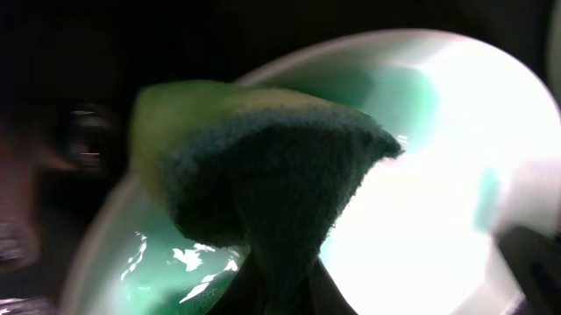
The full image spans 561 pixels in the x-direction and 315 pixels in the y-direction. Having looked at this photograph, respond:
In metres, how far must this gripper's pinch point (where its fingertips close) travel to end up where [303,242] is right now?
0.03

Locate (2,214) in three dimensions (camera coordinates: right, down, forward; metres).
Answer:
(-0.074, 0.015, 0.075)

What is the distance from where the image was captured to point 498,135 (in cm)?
11.6

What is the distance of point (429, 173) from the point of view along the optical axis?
11.6 centimetres

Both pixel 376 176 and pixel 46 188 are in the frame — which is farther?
pixel 376 176

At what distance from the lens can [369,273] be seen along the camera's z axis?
5.08 inches

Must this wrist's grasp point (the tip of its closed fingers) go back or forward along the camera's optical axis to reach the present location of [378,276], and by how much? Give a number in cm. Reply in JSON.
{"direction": "forward", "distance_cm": 3.5}

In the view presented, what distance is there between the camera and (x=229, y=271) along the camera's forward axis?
0.338ft

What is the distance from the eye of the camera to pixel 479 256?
0.14 m

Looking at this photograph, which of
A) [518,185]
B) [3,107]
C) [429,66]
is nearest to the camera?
[3,107]

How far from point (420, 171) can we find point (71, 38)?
12.0 centimetres

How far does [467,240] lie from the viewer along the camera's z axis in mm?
136

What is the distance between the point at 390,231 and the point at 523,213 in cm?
6.2

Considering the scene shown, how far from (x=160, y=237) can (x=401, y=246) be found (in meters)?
0.10

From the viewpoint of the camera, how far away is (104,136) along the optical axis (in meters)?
0.08

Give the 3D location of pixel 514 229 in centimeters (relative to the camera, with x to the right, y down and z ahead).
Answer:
(10.6, 3.3, 12.8)

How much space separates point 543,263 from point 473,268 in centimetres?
2.8

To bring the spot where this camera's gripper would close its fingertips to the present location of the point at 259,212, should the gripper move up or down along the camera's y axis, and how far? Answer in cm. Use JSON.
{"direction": "up", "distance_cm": 2.0}

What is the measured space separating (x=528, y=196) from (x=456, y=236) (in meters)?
0.04

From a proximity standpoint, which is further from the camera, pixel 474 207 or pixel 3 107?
pixel 474 207

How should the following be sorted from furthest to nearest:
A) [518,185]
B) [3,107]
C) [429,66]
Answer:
[518,185] → [429,66] → [3,107]

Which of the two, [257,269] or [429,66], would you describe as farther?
[429,66]

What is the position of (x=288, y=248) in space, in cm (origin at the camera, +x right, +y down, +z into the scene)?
(0.1, 2.3, 7.2)

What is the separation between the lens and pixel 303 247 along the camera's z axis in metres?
0.07

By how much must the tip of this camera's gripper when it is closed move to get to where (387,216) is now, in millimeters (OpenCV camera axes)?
(45, -9, 24)

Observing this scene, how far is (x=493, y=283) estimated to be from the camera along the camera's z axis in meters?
0.14
